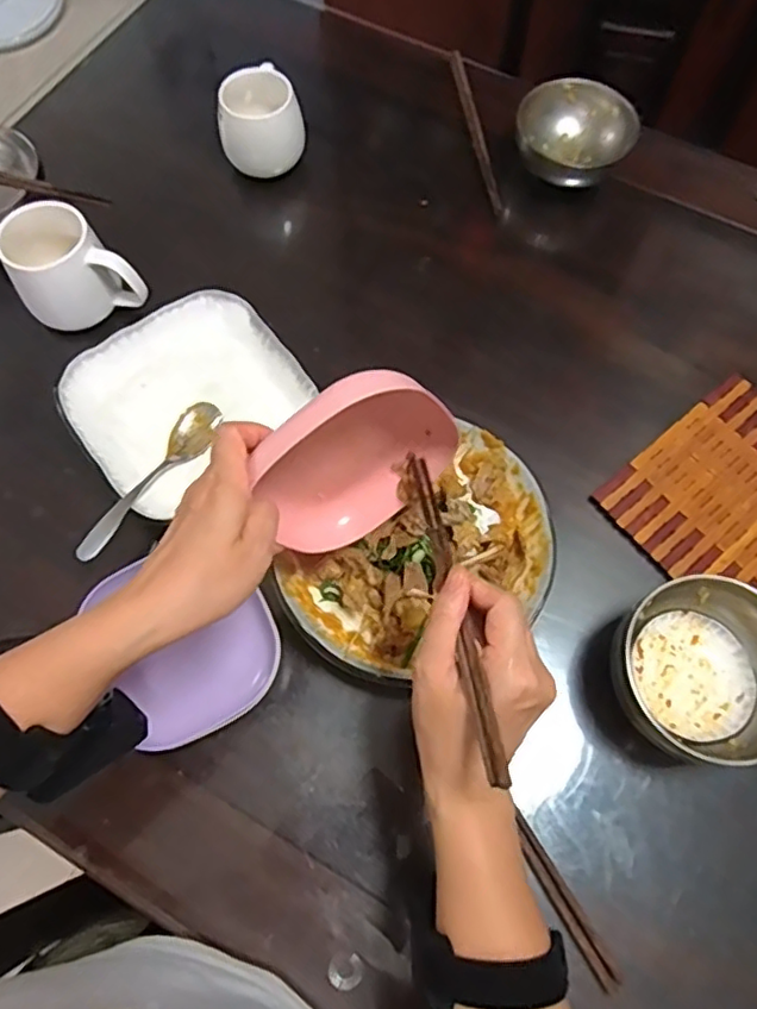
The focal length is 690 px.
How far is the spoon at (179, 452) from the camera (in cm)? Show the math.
Edge pixels: (213, 404), (87, 562)
Physical size parallel to the image plane ≈ 17.4 cm
Apparent size = √((213 - 87)² + (562 - 404)²) = 202 px
Depth = focal length × physical size / apparent size = 690 × 17.4 / 202 = 59.4 cm
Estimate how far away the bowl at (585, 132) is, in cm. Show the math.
Edge pixels: (515, 132), (640, 132)
Physical size parallel to the image plane ≈ 13.6 cm
Apparent size = 640 - 515 = 125 px
Depth = focal length × physical size / apparent size = 690 × 13.6 / 125 = 75.1 cm
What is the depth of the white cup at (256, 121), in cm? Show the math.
Edge pixels: (264, 62), (264, 179)
Physical size parallel to the image plane ≈ 12.5 cm
Apparent size = 179 - 62 = 117 px
Depth = focal length × physical size / apparent size = 690 × 12.5 / 117 = 73.7 cm
